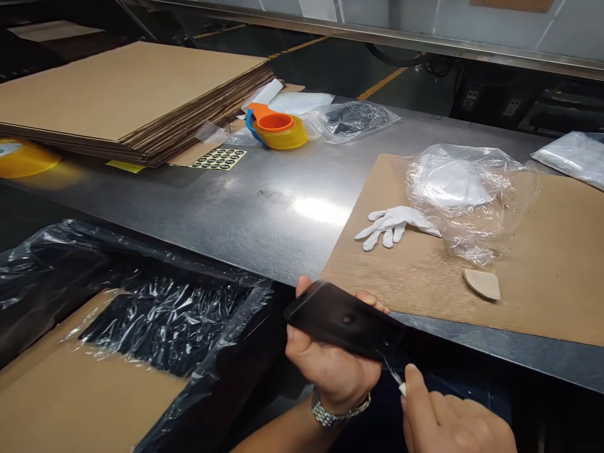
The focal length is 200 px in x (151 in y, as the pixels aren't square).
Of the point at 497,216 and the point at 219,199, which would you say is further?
the point at 219,199

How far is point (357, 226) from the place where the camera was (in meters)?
0.370

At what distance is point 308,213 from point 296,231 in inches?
2.07

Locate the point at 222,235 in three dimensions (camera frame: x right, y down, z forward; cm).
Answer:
(-12.8, 2.1, 46.2)

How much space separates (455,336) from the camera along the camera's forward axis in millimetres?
225

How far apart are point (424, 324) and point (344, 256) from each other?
7.28 inches

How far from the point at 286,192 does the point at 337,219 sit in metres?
0.144

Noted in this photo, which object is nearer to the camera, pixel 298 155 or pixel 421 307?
pixel 421 307

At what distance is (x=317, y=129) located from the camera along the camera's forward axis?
1.800 feet

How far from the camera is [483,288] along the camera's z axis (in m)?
0.222

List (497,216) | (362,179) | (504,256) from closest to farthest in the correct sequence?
(504,256) → (497,216) → (362,179)

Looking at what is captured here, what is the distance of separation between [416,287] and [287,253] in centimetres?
23.1

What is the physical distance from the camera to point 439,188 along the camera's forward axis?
33.6 centimetres

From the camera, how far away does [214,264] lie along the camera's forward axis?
0.484 m

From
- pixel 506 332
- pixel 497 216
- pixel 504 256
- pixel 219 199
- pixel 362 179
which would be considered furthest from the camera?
pixel 219 199

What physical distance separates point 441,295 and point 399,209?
8.02 inches

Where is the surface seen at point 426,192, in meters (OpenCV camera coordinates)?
(0.234, -0.094, 0.346)

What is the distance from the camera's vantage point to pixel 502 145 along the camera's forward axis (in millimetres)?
362

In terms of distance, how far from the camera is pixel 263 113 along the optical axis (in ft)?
1.875

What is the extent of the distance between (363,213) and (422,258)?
0.158m

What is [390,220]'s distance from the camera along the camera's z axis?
1.085 ft

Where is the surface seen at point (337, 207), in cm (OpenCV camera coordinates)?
(6.4, -5.1, 41.3)

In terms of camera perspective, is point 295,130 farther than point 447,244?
Yes
